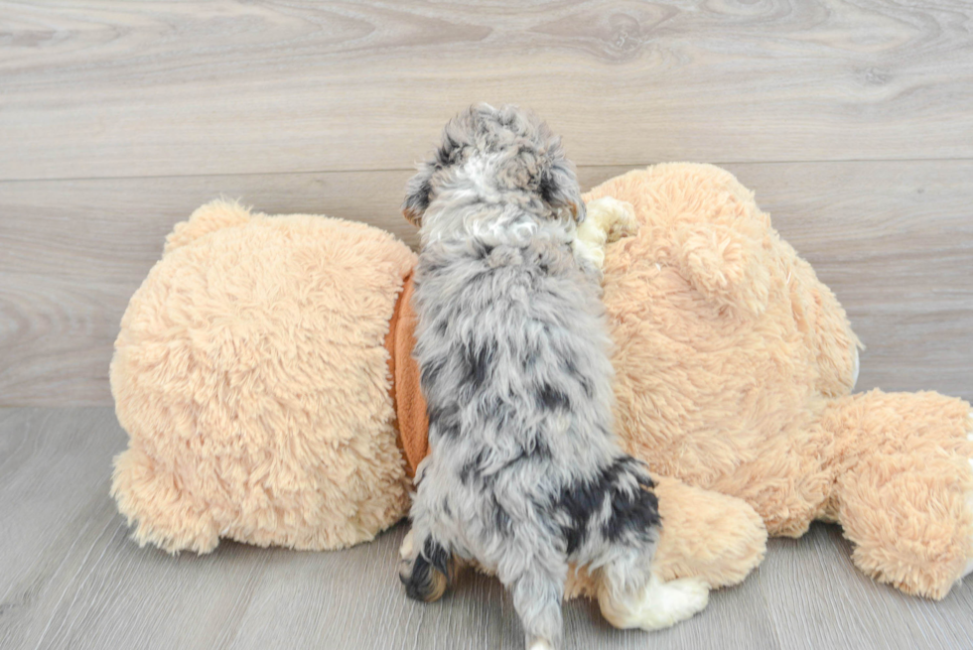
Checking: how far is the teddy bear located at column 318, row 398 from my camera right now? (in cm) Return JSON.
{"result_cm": 78.2}
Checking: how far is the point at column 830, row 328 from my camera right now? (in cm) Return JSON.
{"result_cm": 83.5}
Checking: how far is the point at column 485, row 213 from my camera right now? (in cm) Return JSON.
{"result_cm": 71.4}
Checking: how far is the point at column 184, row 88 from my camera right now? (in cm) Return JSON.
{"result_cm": 91.0}
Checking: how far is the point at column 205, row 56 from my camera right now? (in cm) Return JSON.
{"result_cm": 89.7}
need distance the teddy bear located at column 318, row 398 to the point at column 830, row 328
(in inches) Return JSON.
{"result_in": 16.8}
